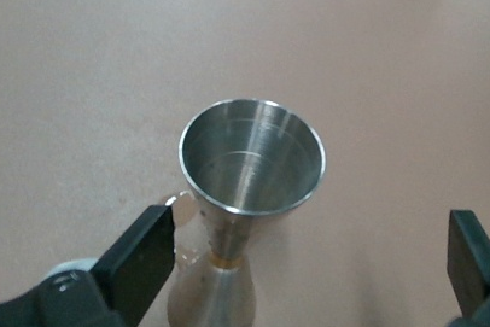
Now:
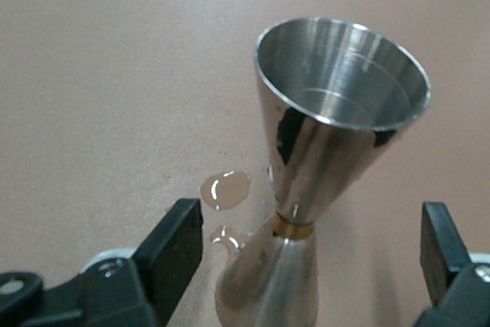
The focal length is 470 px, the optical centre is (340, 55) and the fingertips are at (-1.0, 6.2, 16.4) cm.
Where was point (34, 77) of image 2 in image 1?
out of view
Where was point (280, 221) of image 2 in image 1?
[215, 256]
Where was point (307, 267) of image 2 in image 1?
[241, 286]
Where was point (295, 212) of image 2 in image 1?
[226, 252]
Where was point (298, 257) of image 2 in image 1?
[233, 281]
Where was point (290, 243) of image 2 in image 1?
[225, 271]
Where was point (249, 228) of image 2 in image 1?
[197, 244]
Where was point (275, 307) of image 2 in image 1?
[216, 317]
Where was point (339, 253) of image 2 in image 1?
[276, 261]
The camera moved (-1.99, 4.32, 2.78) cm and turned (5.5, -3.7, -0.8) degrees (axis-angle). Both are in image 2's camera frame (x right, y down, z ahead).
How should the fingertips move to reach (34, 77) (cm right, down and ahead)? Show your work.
Match in image 1: out of view, so can't triangulate
Depth by eye ~ 24.8 cm
Right of the camera ~ -16.4 cm
Down from the camera ~ 1.2 cm
Offset = (right, down, depth) - fingertips = (-16.4, 1.2, 24.8) - (-1.0, 6.2, 16.4) = (-15.4, -5.0, 8.4) cm
Between the fingers? no
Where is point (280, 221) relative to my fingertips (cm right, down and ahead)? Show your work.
Match in image 1: (215, 256)
Lens distortion: small
Without the rotation = (215, 256) rotated by (-5.5, 3.7, 0.8) degrees = (239, 307)
Disparity in y = 307 - 221 = 86 px
Pixels from centre = 307 - 55 = 252 px
Depth = (focal length * move down - pixels from centre * move ahead) / disparity = (470 * 4.32 - 252 * 2.78) / 86 = (2030.4 - 700.56) / 86 = 1329.84 / 86 = 15.5 cm
Right of the camera = (x - centre x) * depth / focal length = (280 - 340) * 15.5 / 470 = -2.0 cm
Down from the camera = (y - centre y) * depth / focal length = (221 - 55) * 15.5 / 470 = 5.5 cm
Offset = (right, down, depth) - fingertips = (-2.0, 5.5, 15.5) - (-1.0, 6.2, 16.4) = (-1.0, -0.7, -0.9) cm
Between the fingers? yes
